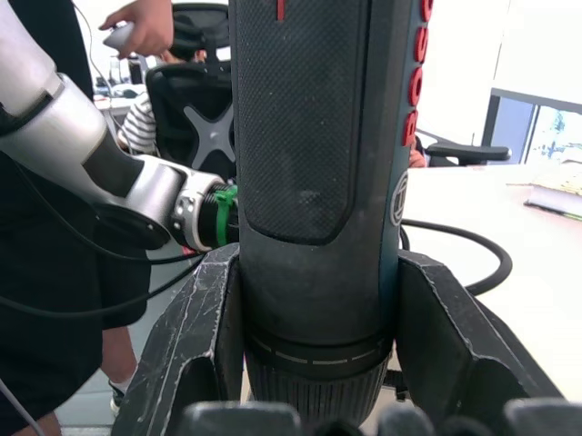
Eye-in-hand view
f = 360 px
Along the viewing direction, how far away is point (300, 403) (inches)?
3.3 inches or so.
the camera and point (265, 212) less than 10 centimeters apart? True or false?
True
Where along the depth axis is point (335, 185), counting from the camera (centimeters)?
Looks like 6.3 centimeters.
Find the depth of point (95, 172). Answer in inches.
Approximately 10.9 inches.
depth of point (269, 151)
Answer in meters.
About 0.065 meters from the camera.
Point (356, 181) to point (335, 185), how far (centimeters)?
It's about 0.4 centimeters.
